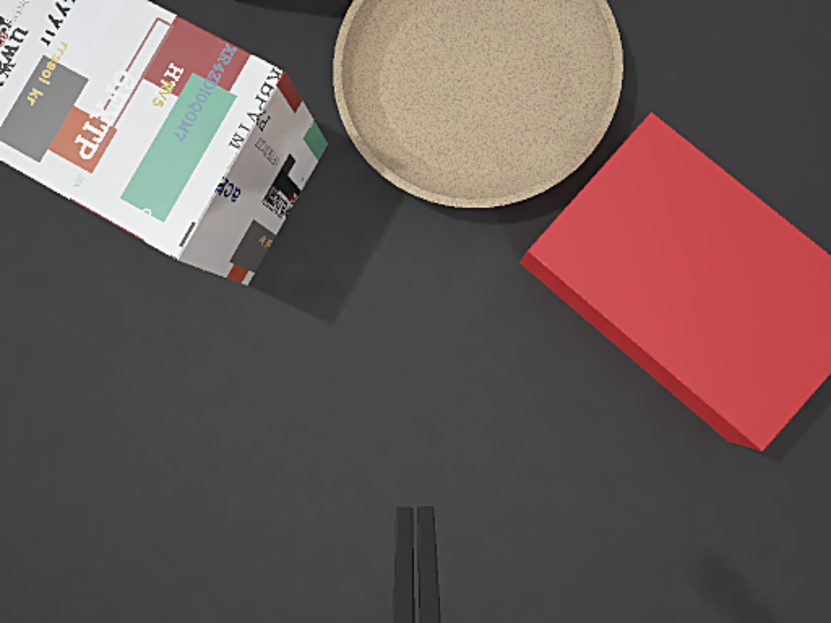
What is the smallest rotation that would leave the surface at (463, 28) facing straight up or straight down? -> ~0 deg.
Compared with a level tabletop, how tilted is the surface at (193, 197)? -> ~0 deg.
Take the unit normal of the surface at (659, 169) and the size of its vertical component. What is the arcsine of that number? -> ~90 deg.
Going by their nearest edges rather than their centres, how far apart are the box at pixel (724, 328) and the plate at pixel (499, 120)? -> ~1.0 cm.
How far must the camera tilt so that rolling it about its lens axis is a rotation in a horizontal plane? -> ~6 deg.
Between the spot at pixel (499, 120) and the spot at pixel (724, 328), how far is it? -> ~16.6 cm.
